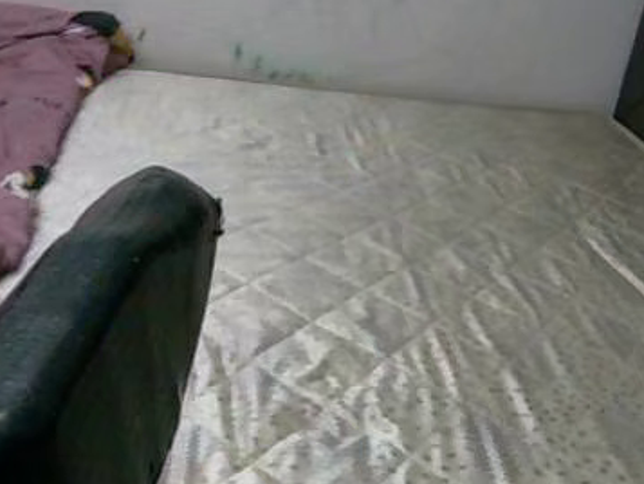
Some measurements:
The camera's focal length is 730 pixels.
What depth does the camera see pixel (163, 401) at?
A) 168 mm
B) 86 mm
B)
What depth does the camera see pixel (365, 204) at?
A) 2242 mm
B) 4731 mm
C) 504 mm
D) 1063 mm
D)
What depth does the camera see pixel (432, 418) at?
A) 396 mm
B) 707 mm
B)
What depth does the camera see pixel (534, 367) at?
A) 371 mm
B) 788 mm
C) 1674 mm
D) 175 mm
B)
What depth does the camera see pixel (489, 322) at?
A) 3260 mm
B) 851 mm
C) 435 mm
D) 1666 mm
B)
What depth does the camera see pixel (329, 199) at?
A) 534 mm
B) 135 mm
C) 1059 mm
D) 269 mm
C)
